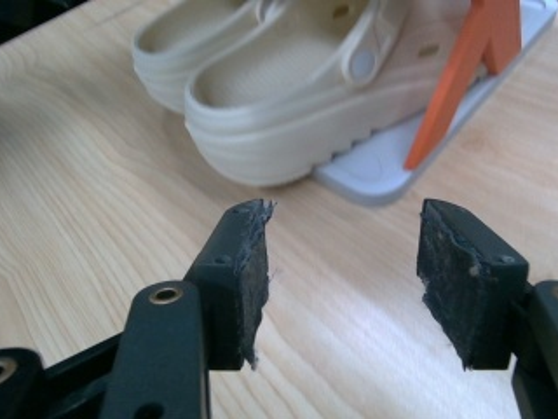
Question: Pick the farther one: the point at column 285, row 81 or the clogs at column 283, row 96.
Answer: The point at column 285, row 81.

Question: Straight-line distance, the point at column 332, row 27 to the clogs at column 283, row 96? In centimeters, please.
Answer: ~10.4 centimetres.

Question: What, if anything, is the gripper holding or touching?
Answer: The gripper is not holding or touching anything.

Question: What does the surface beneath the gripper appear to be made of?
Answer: Wood or wood-effect laminate

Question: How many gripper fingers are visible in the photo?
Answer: Two gripper fingers are visible.

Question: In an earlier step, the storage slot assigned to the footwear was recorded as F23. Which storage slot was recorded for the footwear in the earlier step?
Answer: The storage slot recorded for the footwear was F23.

